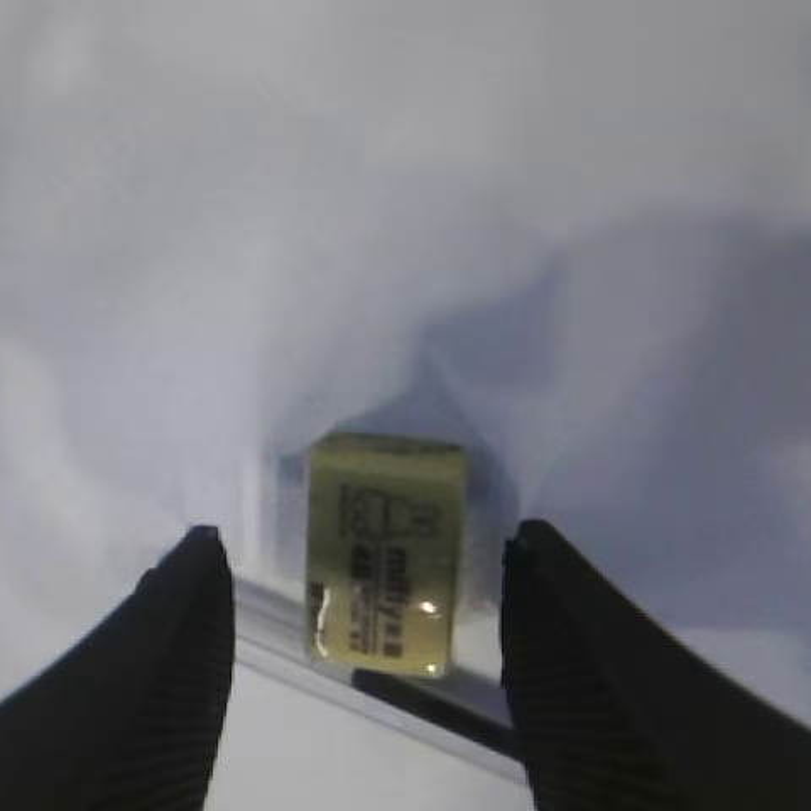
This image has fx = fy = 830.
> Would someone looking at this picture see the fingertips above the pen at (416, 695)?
yes
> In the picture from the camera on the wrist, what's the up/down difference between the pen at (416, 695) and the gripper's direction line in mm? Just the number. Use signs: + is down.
+29
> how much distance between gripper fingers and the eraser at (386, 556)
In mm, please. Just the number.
6
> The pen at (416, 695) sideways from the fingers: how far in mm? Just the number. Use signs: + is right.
+9
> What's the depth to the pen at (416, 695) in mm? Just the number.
134
